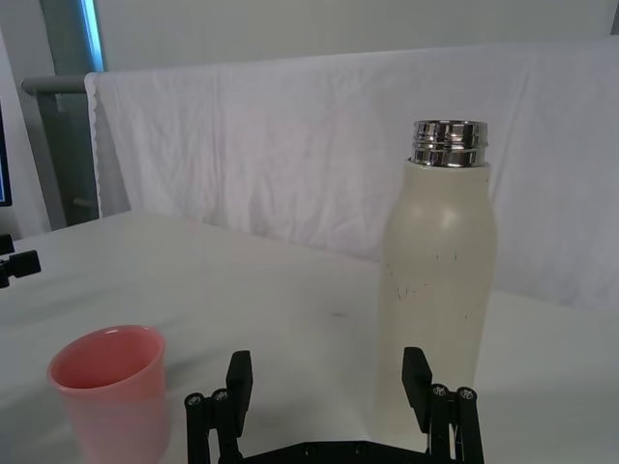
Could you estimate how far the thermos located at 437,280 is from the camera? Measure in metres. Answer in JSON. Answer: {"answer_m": 0.204}
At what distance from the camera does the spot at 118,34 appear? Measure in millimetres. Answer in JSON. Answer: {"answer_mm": 1156}
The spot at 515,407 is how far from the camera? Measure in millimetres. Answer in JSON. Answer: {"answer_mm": 314}
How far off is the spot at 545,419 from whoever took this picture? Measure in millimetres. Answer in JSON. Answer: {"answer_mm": 302}
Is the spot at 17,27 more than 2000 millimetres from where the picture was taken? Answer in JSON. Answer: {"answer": false}
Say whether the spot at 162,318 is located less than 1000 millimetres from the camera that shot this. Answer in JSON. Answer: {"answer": true}
